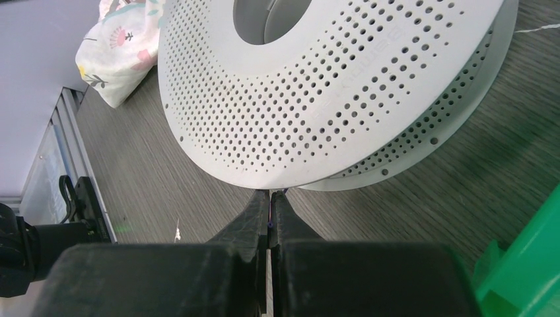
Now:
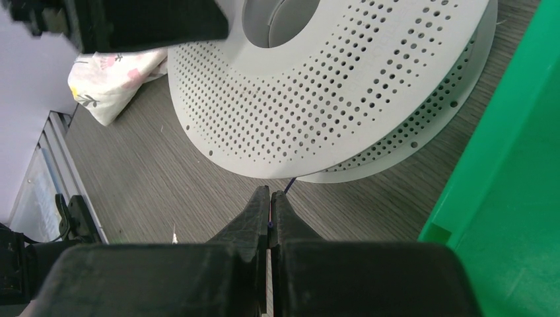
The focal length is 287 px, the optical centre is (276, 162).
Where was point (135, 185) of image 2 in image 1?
[141, 172]
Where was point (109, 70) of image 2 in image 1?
[119, 50]
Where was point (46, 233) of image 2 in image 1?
[55, 211]
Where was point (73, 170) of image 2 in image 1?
[82, 150]
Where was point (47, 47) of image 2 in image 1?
[60, 21]
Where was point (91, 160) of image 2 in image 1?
[99, 142]
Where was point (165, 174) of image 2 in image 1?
[171, 164]
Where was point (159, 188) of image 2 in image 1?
[165, 179]
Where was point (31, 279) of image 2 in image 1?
[33, 262]
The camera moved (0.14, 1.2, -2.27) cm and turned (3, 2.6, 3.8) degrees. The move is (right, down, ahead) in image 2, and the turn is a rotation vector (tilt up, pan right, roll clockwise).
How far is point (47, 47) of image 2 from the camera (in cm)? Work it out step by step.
In image 1: (60, 21)
Lens distortion: small
With the camera's turn undone = (60, 21) rotated by (-3, -2.6, -3.8) degrees = (36, 50)
Shift in x = 36 − 47 = -11 px
Pixels from centre = 36 − 276 = -240 px
Depth = (focal length × move right − pixels from centre × move ahead) ÷ shift = (287 × 0.14 − (-240) × (-2.27)) ÷ (-11) = (40.18 − 544.8) ÷ (-11) = -504.62 ÷ (-11) = 45.9 cm
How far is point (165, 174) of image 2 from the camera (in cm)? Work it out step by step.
In image 1: (171, 164)
Lens distortion: small
With the camera's turn undone = (171, 164) rotated by (-3, -2.6, -3.8) degrees = (157, 187)
Shift in y = 187 − 174 = 13 px
Pixels from centre = 187 − 162 = 25 px
Depth = (focal length × move down − pixels from centre × move ahead) ÷ shift = (287 × 1.2 − 25 × (-2.27)) ÷ 13 = (344.4 − (-56.75)) ÷ 13 = 401.15 ÷ 13 = 30.9 cm
